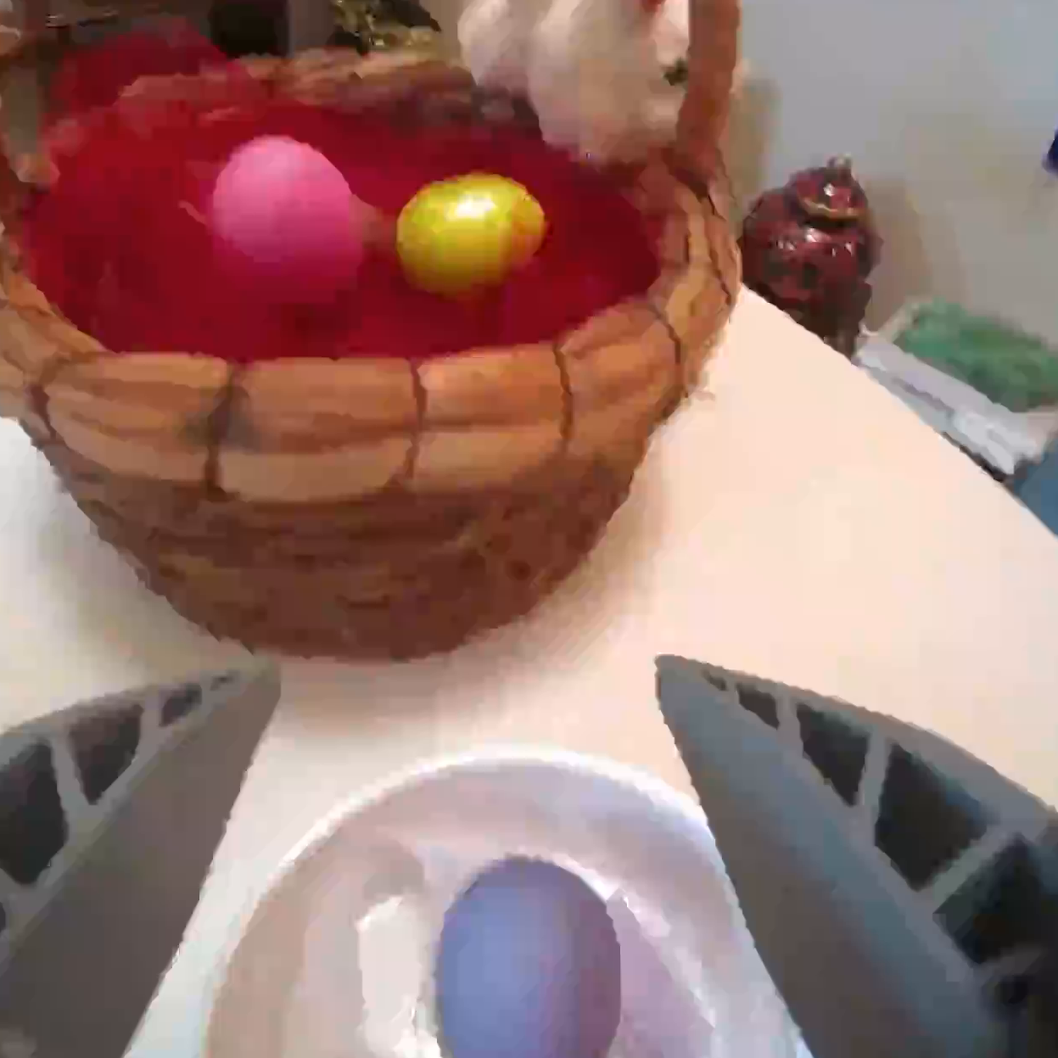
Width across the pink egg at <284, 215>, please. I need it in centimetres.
4.5 cm
